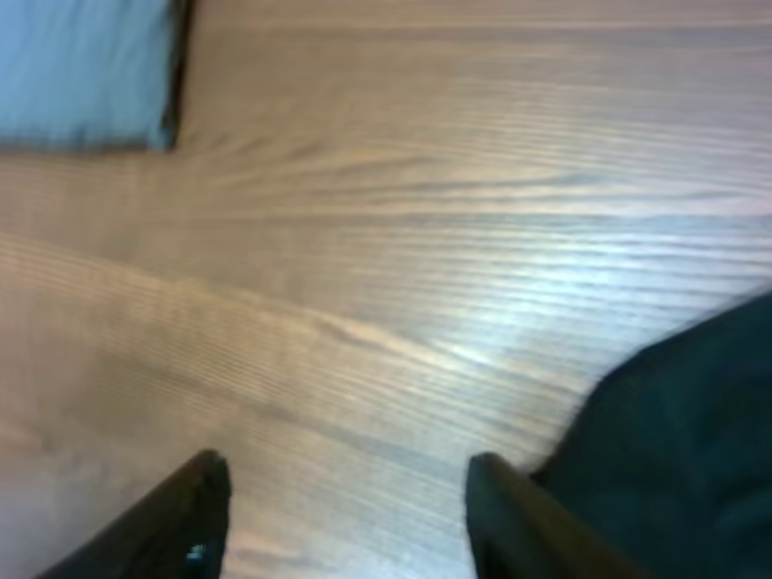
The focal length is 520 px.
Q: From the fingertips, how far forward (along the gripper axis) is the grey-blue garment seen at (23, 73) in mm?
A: 365
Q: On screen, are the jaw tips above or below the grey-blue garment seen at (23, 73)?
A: below
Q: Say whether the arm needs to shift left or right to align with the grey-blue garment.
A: left
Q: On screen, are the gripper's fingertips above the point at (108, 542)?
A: yes
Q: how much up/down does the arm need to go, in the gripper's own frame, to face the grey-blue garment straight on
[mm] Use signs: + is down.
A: -56
